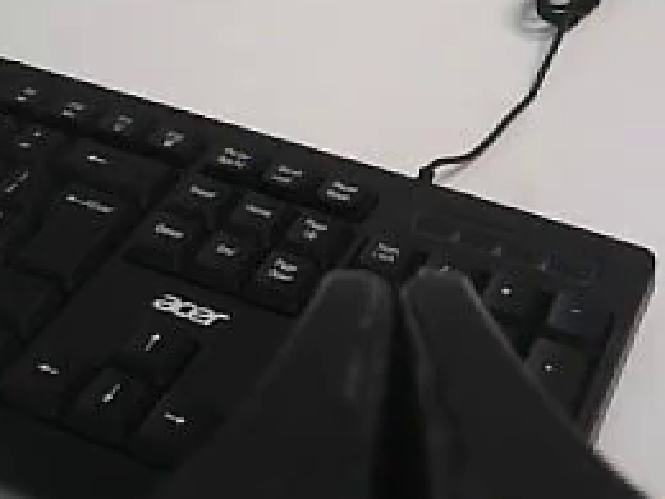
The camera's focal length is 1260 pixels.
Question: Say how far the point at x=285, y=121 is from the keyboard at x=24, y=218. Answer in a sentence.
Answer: A string stretched from the point at x=285, y=121 to the keyboard at x=24, y=218 would measure 110 mm.

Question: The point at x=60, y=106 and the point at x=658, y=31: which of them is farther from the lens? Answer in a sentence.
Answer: Of the point at x=60, y=106 and the point at x=658, y=31, the more distant from the viewpoint is the point at x=658, y=31.

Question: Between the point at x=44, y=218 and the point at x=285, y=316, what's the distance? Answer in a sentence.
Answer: The point at x=285, y=316 lies at a distance from the point at x=44, y=218 of about 84 mm.

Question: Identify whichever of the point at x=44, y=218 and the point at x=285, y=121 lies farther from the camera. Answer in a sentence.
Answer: Out of the point at x=44, y=218 and the point at x=285, y=121, the one further from the camera is the point at x=285, y=121.

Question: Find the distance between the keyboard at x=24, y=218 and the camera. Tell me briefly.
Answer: The keyboard at x=24, y=218 is at a depth of 388 mm.

